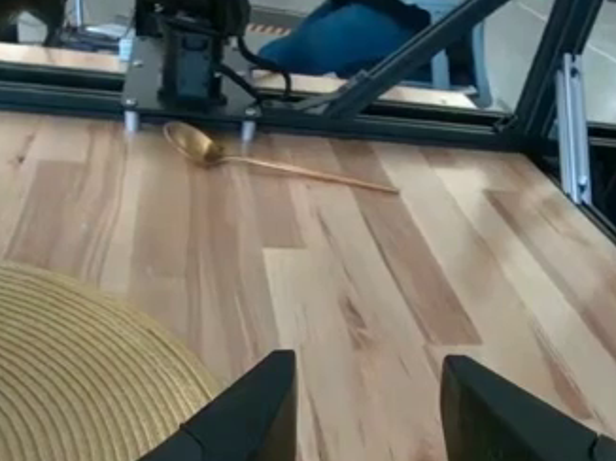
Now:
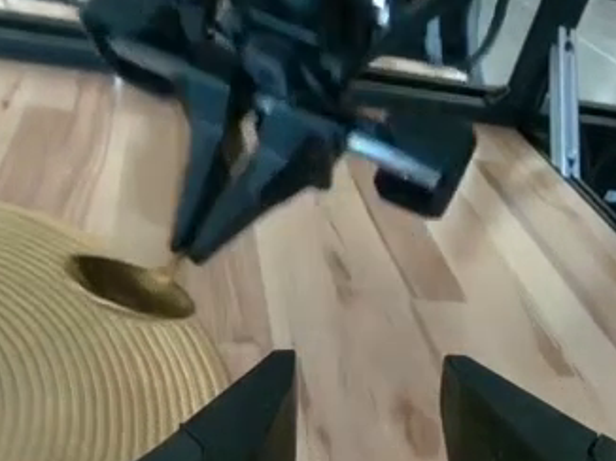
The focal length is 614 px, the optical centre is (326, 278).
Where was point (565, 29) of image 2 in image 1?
[571, 55]
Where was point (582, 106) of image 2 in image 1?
[591, 129]
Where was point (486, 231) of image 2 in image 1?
[500, 268]
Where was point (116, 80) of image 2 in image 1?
[127, 128]
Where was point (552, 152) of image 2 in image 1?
[563, 178]
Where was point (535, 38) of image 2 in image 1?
[540, 66]
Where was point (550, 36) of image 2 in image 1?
[556, 62]
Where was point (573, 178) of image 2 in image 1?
[585, 205]
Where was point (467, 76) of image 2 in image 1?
[475, 104]
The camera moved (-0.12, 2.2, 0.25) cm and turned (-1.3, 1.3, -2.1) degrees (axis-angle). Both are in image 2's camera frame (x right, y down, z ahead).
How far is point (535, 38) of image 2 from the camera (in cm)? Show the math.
Same point in image 1: (540, 66)
Lens distortion: small
Without the rotation = (540, 66) rotated by (1.3, -1.3, 2.1) degrees = (534, 60)
Disparity in y = 60 - 38 = 22 px
Pixels from centre = 60 - 278 = -218 px
Depth = (focal length * move down - pixels from centre * move ahead) / disparity = (614 * 2.2 - (-218) * 0.25) / 22 = (1350.8 - (-54.5)) / 22 = 1405.3 / 22 = 63.9 cm
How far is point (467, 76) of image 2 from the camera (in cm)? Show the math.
Same point in image 1: (475, 104)
Lens distortion: small
Without the rotation = (475, 104) rotated by (1.3, -1.3, 2.1) degrees = (468, 95)
Disparity in y = 95 - 76 = 19 px
Pixels from centre = 95 - 278 = -183 px
Depth = (focal length * move down - pixels from centre * move ahead) / disparity = (614 * 2.2 - (-183) * 0.25) / 19 = (1350.8 - (-45.75)) / 19 = 1396.55 / 19 = 73.5 cm
